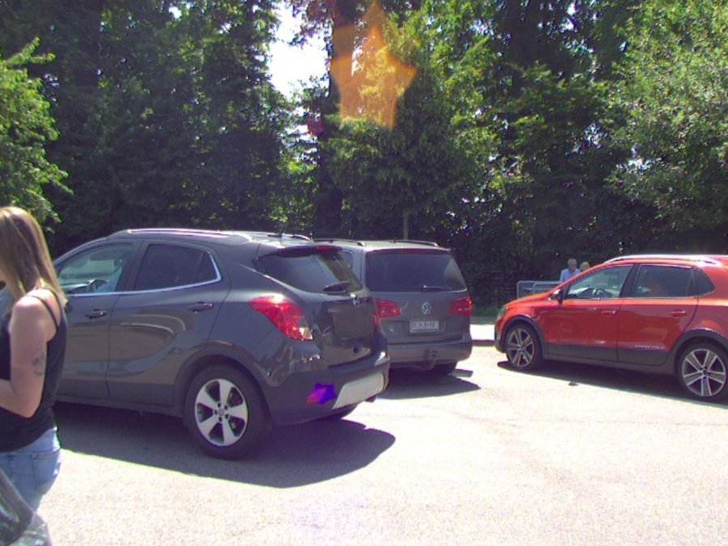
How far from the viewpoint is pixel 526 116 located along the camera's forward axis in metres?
27.6

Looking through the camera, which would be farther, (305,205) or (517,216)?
(305,205)

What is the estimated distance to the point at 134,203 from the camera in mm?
27064

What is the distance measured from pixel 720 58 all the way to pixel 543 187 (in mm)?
7684

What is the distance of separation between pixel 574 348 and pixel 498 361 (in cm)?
138

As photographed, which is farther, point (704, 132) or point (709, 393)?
point (704, 132)

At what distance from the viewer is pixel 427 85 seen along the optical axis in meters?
18.9

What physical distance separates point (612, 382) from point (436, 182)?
31.1 feet

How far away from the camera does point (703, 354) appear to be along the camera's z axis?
28.3 ft

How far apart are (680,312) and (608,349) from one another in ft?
3.20

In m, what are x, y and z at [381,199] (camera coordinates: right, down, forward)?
(0.40, -1.66, 18.78)

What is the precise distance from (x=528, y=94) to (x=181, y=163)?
11.6 metres

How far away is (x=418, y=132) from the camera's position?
58.9 feet

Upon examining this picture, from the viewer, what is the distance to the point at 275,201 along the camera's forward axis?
89.4 ft

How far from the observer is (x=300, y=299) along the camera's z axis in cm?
578

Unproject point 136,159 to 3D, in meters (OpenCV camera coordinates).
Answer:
(-7.57, -3.63, 26.14)

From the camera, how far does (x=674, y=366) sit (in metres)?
8.86

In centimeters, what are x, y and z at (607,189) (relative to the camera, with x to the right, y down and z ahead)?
(728, -243, 2461)

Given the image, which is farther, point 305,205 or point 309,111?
point 305,205

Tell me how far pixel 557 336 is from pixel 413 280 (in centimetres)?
208

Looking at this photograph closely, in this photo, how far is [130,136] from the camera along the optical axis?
26.6m

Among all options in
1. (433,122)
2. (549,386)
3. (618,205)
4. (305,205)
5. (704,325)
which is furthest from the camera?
(305,205)

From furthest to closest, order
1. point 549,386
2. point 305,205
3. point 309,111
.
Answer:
point 305,205, point 309,111, point 549,386
